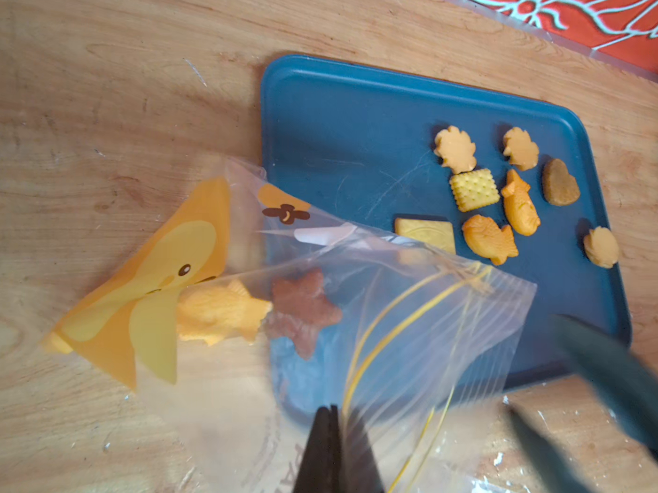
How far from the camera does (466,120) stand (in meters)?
0.318

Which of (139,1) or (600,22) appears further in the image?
(600,22)

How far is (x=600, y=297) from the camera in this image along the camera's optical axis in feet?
1.083

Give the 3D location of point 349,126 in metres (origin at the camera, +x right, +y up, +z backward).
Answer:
(0.019, 0.096, -0.269)

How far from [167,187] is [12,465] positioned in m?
0.160

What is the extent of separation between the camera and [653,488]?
12.12 inches

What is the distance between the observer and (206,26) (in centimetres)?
25.0

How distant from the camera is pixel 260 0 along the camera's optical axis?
0.270m

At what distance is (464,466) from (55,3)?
0.437 metres

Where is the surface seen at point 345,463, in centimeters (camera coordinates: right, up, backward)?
(0.4, -4.8, -7.5)

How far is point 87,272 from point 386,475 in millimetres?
245

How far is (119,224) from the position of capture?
205 millimetres

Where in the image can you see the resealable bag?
[398,314]

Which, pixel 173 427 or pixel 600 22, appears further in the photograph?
pixel 600 22

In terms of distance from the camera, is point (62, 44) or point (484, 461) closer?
point (62, 44)

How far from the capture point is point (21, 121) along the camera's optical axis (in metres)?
0.200

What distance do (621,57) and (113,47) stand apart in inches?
26.56

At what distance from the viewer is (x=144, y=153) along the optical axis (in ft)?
0.716
